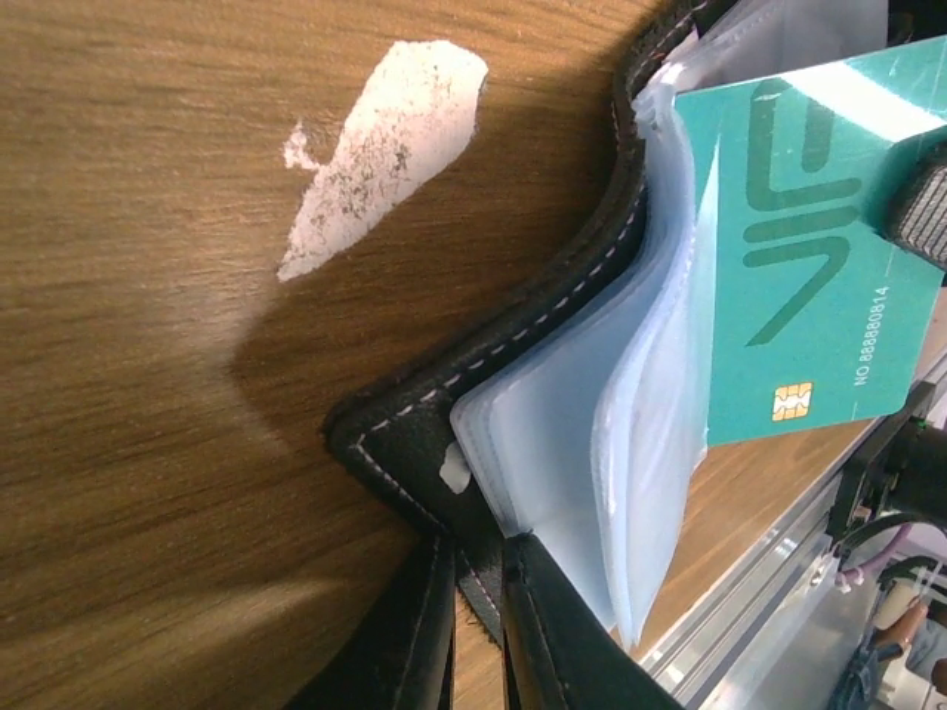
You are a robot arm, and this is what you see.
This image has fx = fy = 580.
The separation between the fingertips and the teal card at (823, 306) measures 3.4 in.
